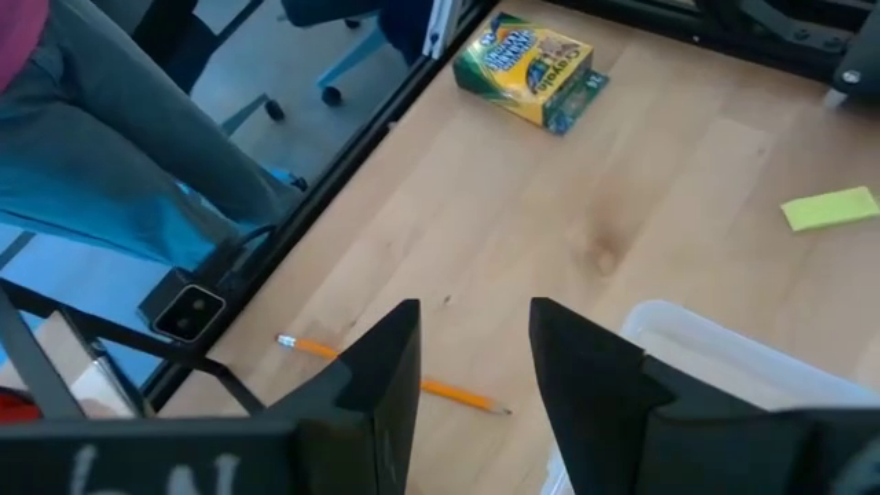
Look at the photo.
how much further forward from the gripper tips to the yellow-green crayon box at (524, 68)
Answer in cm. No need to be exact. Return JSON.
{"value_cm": 30}
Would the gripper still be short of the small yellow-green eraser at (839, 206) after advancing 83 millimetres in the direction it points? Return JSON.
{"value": true}
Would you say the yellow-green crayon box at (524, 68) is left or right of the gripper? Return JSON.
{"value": "right"}
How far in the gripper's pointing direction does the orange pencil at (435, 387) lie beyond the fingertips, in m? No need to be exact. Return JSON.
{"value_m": 0.16}
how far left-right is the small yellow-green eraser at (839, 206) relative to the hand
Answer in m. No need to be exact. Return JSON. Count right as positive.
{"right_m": 0.26}
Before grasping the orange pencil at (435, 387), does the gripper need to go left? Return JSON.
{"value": true}
